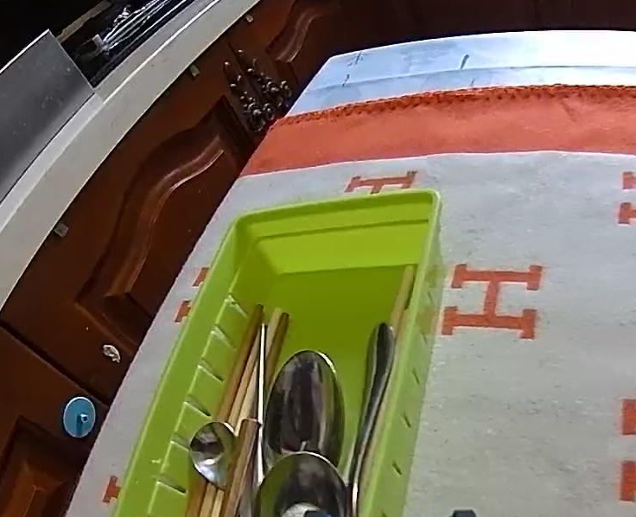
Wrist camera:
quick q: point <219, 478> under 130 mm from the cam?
No.
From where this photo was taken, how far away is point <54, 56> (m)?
Looking through the camera, point <54, 56> is about 0.446 m away.
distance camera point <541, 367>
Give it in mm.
Looking through the camera, point <541, 367> is about 211 mm away.
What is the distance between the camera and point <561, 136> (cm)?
Point <561, 136> has a depth from the camera of 31.2 cm.
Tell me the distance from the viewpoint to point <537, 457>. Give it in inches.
Looking through the camera, point <537, 457> is about 7.3 in away.
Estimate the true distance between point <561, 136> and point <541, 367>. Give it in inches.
The actual distance between point <561, 136> and point <541, 367> is close to 6.9 in.
